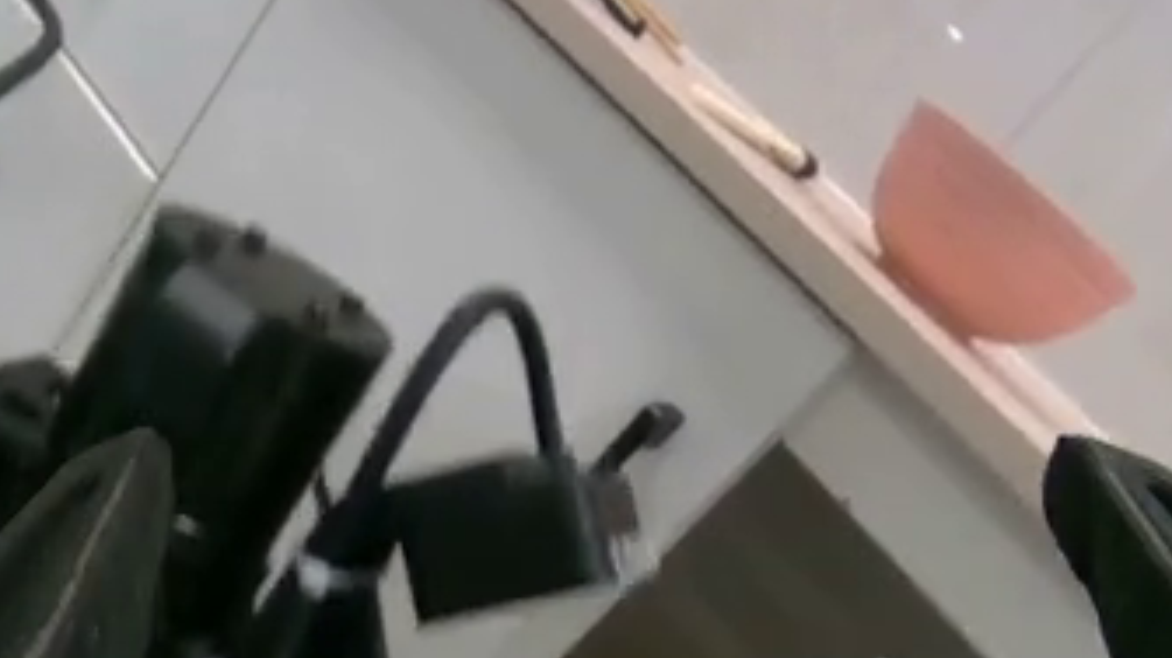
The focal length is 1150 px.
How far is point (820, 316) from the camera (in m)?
0.48
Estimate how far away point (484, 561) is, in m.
0.22
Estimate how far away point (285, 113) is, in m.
0.65
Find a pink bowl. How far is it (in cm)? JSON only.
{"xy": [991, 257], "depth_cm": 53.5}
